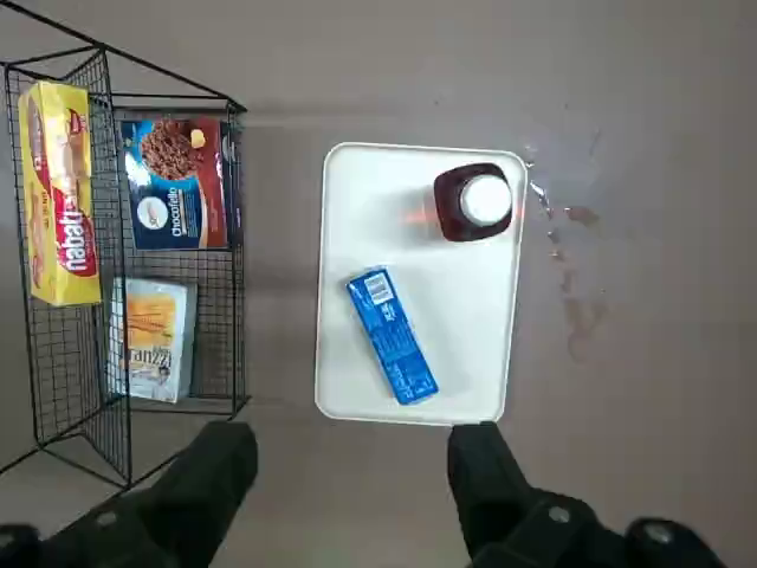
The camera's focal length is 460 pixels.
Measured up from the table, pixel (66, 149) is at 212 millimetres.
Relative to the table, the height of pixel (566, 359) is 0 millimetres.
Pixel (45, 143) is 217 millimetres above the table.
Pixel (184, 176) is 60 millimetres above the table.
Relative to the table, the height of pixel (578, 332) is 0 millimetres.
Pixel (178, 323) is 48 millimetres above the table.
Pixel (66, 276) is 217 millimetres above the table.
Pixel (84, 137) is 200 millimetres above the table.
